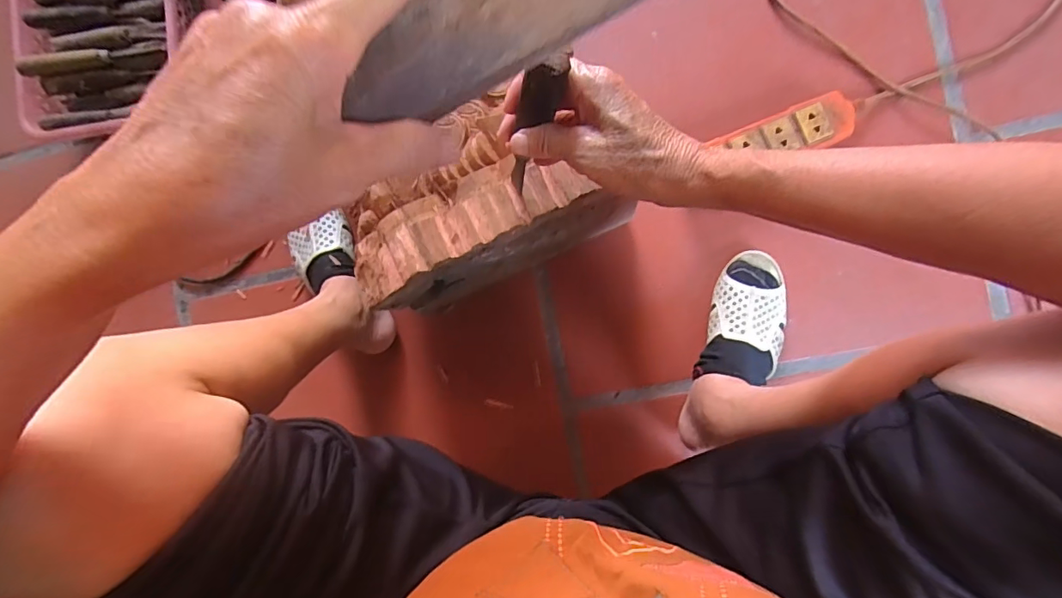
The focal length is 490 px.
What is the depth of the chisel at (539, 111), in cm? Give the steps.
Opposite edges: (552, 56), (520, 196)
Actual size ≈ 10.1 cm
Size in the image = √((552 − 520)² + (196 − 56)²) = 144 px
Distance = focal length × actual size / size in the image = 490 × 10.1 / 144 = 34.4 cm
